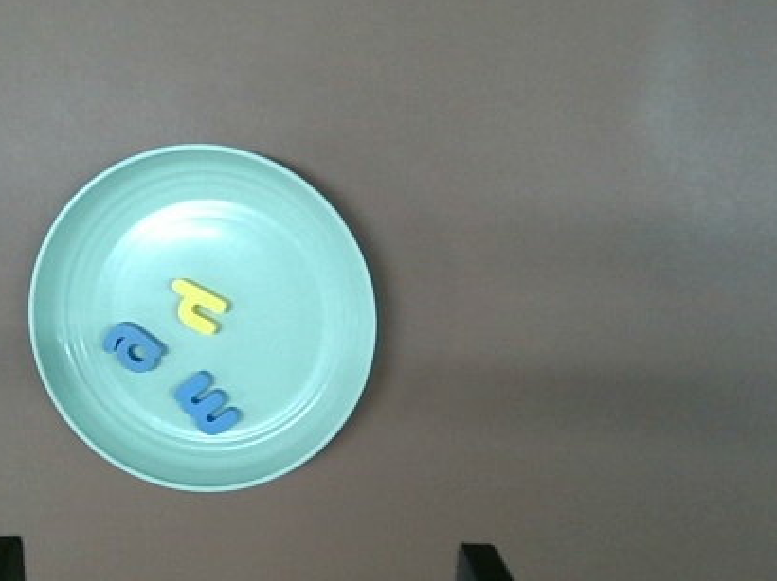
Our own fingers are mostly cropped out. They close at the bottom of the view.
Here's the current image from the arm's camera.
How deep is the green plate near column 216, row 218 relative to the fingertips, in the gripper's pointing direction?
Roughly 270 mm.
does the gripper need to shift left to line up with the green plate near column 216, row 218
yes
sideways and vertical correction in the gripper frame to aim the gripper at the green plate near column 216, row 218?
31 mm left; 87 mm up.
